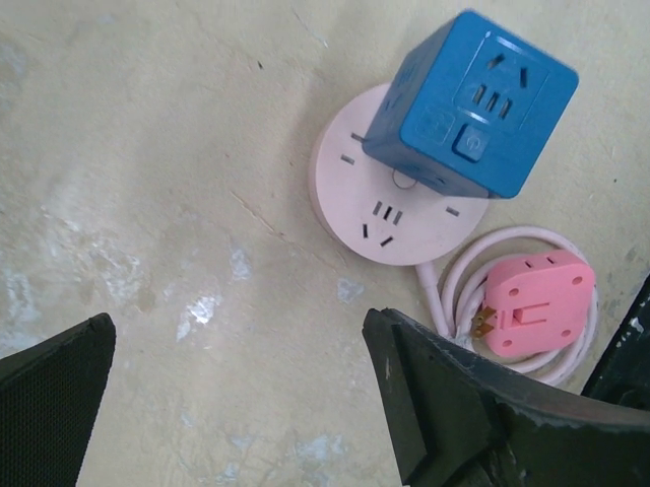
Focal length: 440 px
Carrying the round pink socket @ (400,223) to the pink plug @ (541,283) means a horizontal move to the right in the frame.
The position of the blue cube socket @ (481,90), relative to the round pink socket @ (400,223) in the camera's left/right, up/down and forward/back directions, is 1 cm to the right, 5 cm up and 7 cm back.
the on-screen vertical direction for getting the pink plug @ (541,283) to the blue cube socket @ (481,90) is up
